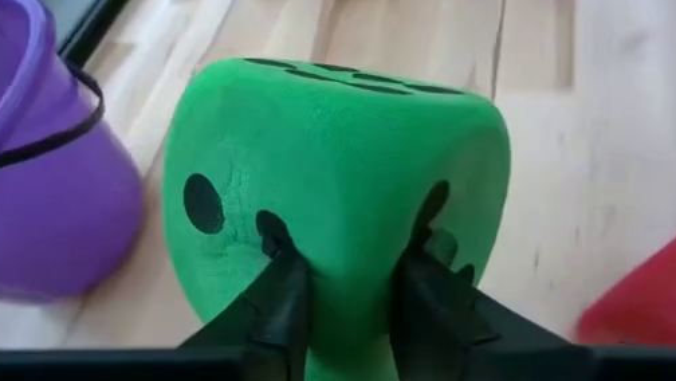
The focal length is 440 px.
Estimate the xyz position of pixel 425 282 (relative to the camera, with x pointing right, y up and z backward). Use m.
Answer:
(0.016, -0.017, -0.082)

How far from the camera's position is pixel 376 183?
8.4 cm

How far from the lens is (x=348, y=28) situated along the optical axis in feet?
1.104

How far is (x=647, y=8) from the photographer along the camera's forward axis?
11.24 inches

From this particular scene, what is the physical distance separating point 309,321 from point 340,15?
0.304m

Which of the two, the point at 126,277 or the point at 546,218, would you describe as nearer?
the point at 546,218

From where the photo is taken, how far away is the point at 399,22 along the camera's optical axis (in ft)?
1.078

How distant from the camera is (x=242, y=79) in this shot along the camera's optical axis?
3.79 inches

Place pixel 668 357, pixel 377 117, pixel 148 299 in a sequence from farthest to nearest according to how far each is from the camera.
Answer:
pixel 148 299, pixel 377 117, pixel 668 357

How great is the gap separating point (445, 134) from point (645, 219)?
182 millimetres

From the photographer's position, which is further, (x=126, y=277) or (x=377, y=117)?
(x=126, y=277)

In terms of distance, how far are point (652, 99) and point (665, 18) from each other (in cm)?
6.8

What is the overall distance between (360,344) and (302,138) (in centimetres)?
4.6

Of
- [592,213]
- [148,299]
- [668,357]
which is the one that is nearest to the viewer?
[668,357]

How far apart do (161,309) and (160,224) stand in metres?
0.058

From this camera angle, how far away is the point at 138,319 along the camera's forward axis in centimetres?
24.9

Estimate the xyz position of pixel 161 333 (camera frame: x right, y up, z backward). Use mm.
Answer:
(-101, -82, -243)

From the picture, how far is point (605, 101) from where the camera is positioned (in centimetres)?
25.8

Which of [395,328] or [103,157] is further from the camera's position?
[103,157]

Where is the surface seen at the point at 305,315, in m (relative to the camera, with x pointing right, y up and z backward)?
(-0.006, -0.024, -0.084)

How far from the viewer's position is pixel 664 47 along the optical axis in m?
0.268

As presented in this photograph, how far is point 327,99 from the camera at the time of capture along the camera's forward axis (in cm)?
8.6

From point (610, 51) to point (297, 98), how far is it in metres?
0.265
